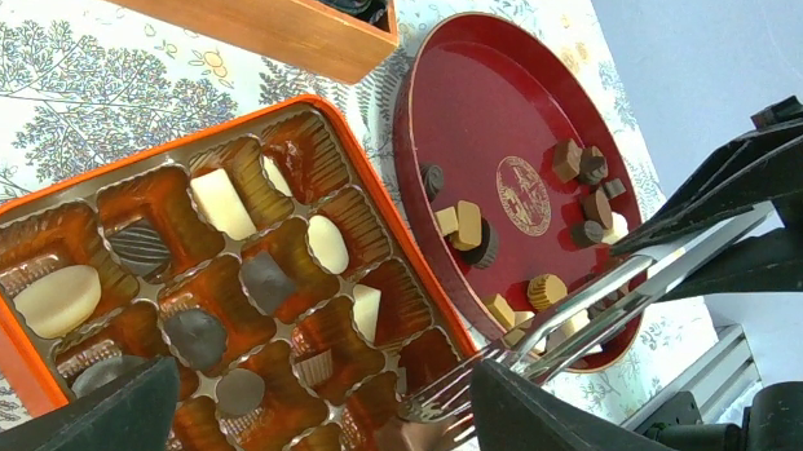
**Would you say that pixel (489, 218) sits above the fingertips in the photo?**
yes

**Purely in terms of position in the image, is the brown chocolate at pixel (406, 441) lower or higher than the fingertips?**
lower

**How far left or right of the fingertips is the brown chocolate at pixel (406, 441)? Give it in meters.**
right: 0.035

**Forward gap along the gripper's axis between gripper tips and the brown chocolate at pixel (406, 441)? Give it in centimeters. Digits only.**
2.7

